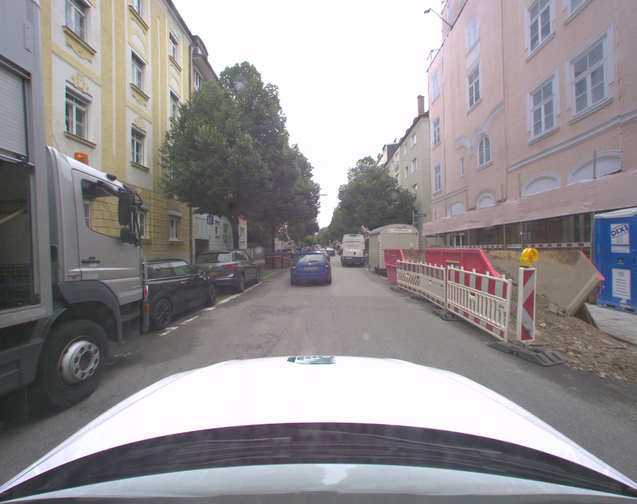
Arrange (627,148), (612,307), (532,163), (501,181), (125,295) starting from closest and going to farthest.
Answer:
(125,295)
(612,307)
(627,148)
(532,163)
(501,181)

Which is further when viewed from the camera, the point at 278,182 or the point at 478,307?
the point at 278,182

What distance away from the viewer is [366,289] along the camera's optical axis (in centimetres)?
1061

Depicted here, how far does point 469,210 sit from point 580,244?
7.07 metres

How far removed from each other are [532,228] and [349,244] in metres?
12.4

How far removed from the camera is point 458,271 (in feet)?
20.5

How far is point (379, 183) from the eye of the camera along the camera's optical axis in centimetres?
2918

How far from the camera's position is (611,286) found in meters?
7.13

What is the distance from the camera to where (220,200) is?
15.4 metres

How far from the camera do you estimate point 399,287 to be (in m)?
10.6

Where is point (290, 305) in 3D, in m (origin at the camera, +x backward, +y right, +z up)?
(-7.98, -0.78, -1.43)

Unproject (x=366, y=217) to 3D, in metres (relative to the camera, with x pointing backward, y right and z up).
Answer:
(-28.61, 4.57, 3.29)

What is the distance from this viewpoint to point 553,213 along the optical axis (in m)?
10.3

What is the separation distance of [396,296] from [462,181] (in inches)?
485

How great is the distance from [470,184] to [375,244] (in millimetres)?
6443

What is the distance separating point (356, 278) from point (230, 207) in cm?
843

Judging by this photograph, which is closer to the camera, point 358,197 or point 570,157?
point 570,157

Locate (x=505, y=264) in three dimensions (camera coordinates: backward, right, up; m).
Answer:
(-7.72, 4.79, -0.30)

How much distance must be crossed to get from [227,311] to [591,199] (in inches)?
425

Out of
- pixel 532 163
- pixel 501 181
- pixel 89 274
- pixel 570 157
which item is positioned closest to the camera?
pixel 89 274

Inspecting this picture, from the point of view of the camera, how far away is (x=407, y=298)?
905cm

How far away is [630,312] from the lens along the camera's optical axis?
265 inches

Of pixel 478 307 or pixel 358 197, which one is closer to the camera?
pixel 478 307
